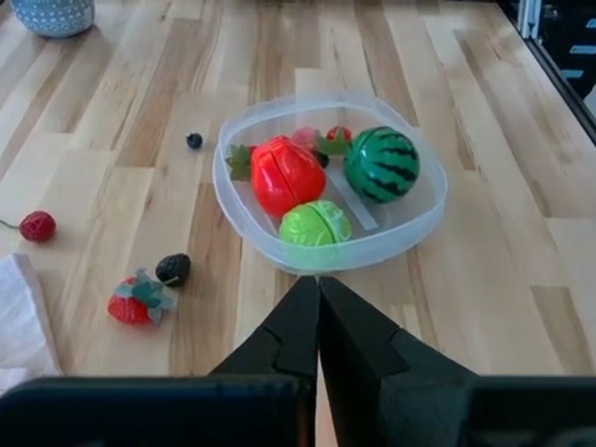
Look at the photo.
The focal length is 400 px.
Input: I need to center on the dark berry at (x=173, y=267). Shift left or right?
Output: left
Input: After a 7 cm push forward along its pointing axis, is the end effector still shy of the dark berry at (x=173, y=267)?
Output: yes
Input: how much distance between gripper fingers and the cherry at (x=37, y=225)
Output: around 29.0 cm
